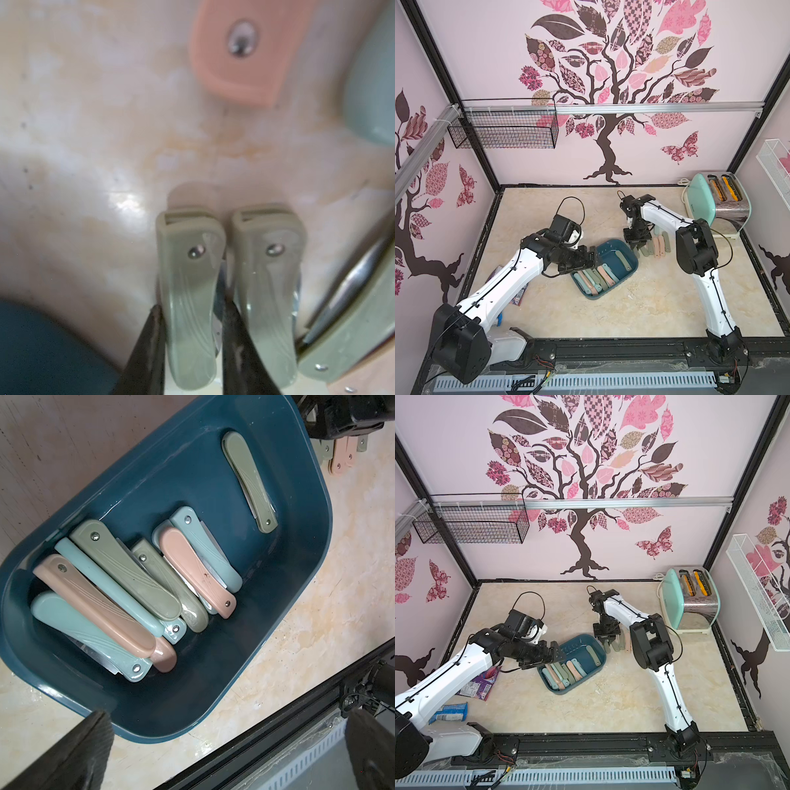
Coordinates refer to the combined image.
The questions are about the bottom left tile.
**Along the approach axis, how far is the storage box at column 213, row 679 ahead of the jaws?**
Close to 3.4 inches.

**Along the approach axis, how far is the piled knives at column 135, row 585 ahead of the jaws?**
Close to 4.1 inches.

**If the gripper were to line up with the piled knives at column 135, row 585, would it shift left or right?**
Left, I think.

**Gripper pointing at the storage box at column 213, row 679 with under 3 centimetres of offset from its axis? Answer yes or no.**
No.

